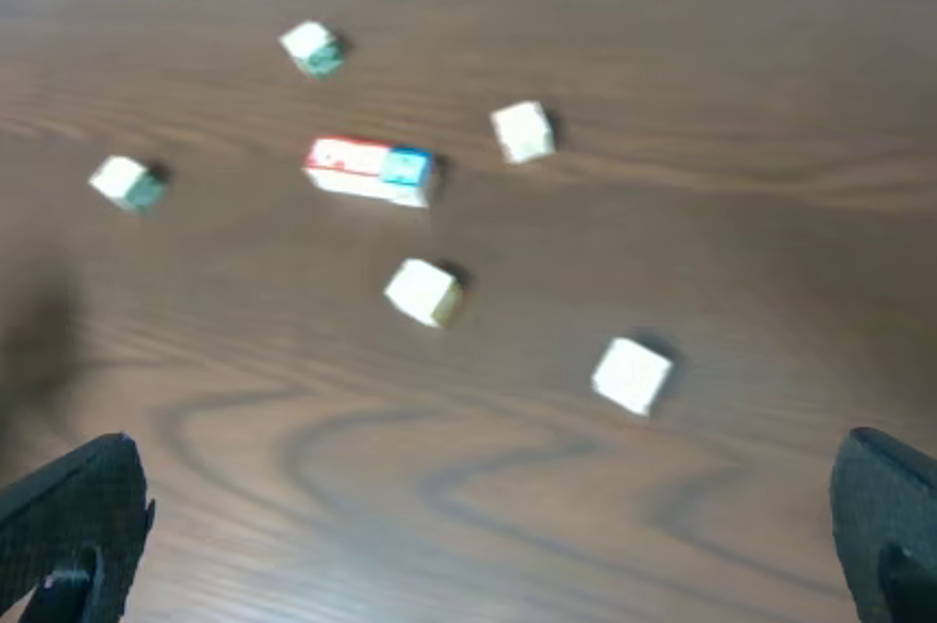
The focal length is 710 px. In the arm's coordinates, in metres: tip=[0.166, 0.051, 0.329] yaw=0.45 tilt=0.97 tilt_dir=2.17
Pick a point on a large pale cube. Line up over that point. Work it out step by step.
Large pale cube: at (519, 120)
Spot straight below the gripper: (608, 597)
Error right in the picture: about -0.037 m
Error up in the picture: about 0.308 m
Picture right, in the arm's axes = (cos(yaw), sin(yaw)) = (cos(0.45), sin(0.45)) = (0.900, 0.435)
Picture up, in the arm's axes = (-sin(yaw), cos(yaw)) = (-0.435, 0.900)
Move = error right * picture right + error up * picture up = -0.037 * (0.900, 0.435) + 0.308 * (-0.435, 0.900) = (-0.167, 0.261) m
Goal = tip + move = (0.166, 0.051) + (-0.167, 0.261) = (-0.001, 0.312) m
Distance to move = sqrt((-0.167)^2 + 0.261^2) = 0.310 m
Lined up to begin with (within 0.02 m)? 0.310 >= 0.02, so no
